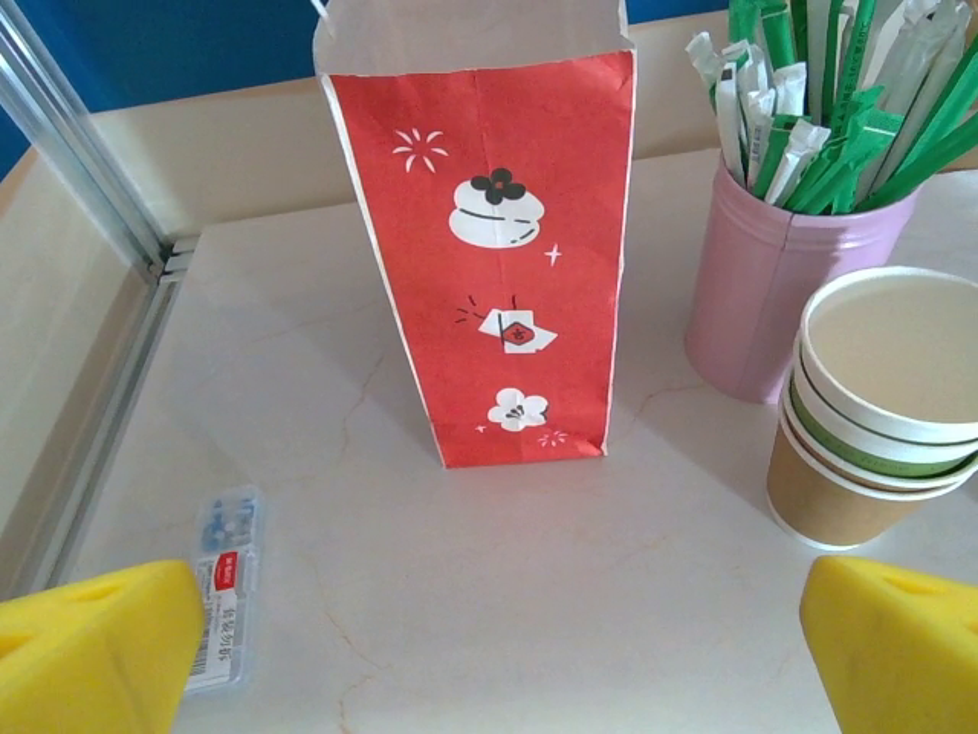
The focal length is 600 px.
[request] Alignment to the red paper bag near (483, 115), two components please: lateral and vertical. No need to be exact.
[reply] left: 0.01 m; up: 0.06 m
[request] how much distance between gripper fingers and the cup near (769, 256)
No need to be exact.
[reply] approx. 0.29 m
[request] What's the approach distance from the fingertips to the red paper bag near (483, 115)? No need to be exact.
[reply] approx. 0.17 m
